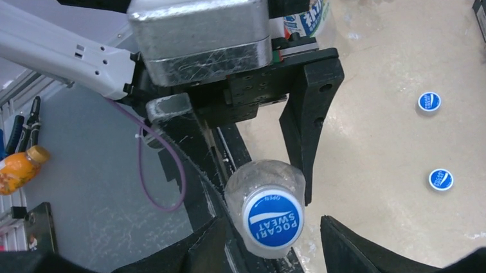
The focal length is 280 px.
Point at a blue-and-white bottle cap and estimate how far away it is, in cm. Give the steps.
Position in the image: (273, 218)
Edges: (243, 214), (303, 223)
Apparent size = √((303 − 243)² + (223 − 214)²) = 61 px
True size ≈ 2.9 cm
Distance from the camera = focal length × true size / apparent size = 280 × 2.9 / 61 = 13.3 cm
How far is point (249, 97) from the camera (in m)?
0.181
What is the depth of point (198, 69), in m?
0.093
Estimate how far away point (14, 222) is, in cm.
62.8
